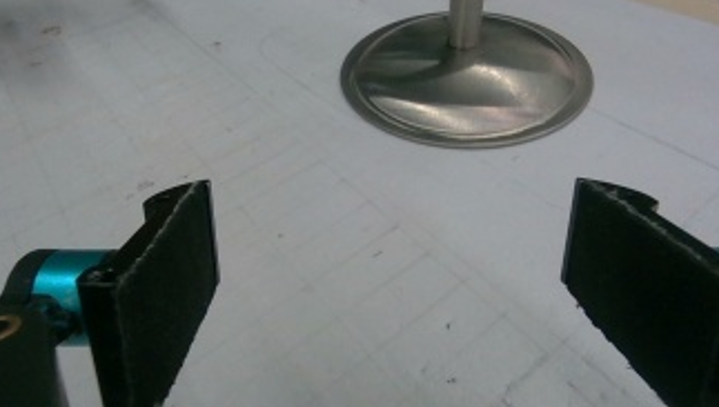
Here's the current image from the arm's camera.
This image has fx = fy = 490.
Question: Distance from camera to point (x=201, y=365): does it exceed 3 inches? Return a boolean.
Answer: True

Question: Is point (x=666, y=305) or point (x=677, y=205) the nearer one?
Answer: Point (x=666, y=305).

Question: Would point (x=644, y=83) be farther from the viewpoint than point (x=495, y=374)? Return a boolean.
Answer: True

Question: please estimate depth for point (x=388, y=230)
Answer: 8.3 inches.

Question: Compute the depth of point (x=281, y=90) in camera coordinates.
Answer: 11.6 inches.

